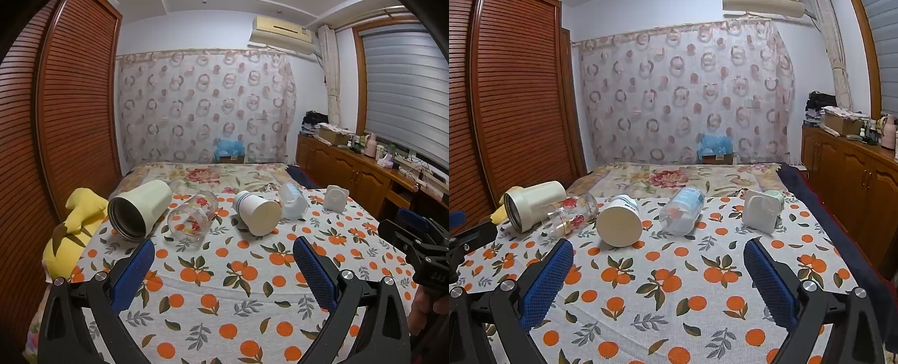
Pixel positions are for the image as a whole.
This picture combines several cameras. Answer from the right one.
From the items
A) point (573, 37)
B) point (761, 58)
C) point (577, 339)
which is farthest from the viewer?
point (573, 37)

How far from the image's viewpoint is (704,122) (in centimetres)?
210.9

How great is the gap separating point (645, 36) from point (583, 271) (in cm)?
230.0

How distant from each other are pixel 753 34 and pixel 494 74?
2.213m

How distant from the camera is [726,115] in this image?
6.715ft

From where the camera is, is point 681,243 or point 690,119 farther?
point 690,119

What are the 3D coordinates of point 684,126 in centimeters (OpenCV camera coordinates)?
(12.5, -58.3, 215.1)

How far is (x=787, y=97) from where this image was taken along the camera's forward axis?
1.823 metres

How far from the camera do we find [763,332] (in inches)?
6.18

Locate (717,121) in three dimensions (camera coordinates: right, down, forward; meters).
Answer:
(0.460, -0.623, 2.084)

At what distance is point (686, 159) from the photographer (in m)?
2.273

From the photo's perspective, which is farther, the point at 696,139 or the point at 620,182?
the point at 696,139

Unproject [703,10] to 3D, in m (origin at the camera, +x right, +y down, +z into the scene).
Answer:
(0.355, -1.805, 1.646)

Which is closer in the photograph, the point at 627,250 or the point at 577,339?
the point at 577,339

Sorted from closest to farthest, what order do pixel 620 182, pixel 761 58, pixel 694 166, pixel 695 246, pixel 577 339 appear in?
pixel 577 339
pixel 695 246
pixel 620 182
pixel 694 166
pixel 761 58

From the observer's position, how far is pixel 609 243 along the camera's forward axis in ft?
1.015

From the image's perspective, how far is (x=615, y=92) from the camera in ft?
6.866

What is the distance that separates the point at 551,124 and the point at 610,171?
53.1 centimetres

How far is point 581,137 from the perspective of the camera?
2.193 m

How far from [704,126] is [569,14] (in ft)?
7.178

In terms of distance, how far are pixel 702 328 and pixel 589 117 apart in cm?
246.0

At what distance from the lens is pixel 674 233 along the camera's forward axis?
336mm

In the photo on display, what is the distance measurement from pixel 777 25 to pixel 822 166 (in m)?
1.518
